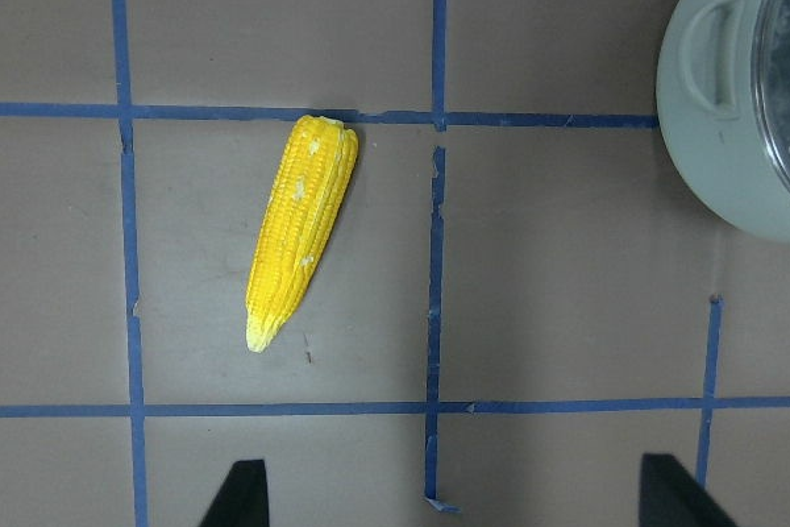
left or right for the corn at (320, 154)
Left

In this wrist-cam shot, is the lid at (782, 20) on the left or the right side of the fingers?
Right

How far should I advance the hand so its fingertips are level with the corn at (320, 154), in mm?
289mm

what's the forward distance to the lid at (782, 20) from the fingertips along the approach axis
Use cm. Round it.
23cm

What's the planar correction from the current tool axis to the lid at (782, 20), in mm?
Right: 219mm and up: 175mm

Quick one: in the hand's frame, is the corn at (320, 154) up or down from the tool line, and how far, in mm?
Up: 98mm

